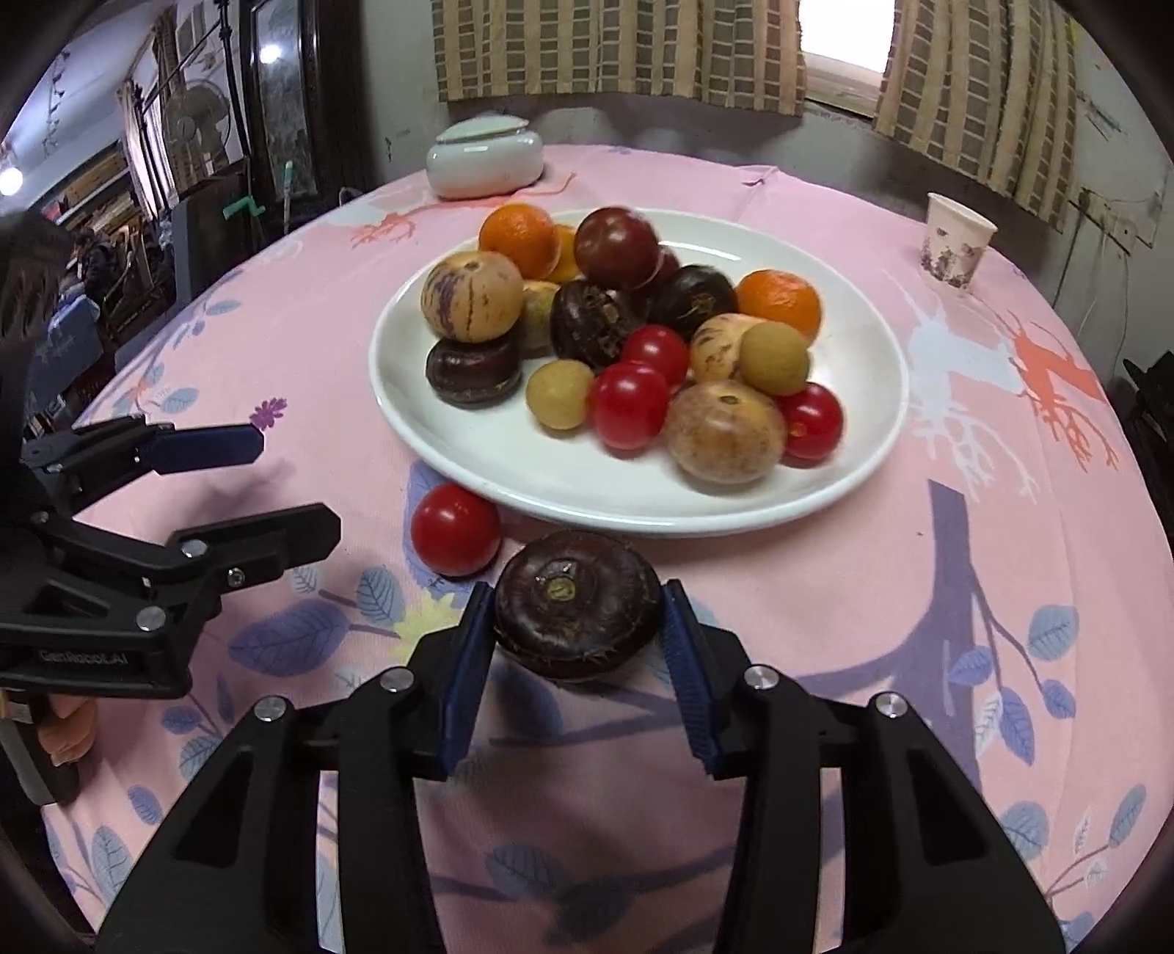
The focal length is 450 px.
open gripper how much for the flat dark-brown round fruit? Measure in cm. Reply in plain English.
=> The flat dark-brown round fruit is approximately 4.3 centimetres in width.
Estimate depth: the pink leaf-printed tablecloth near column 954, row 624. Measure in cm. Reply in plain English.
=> The pink leaf-printed tablecloth appears at a camera distance of 12.1 centimetres.
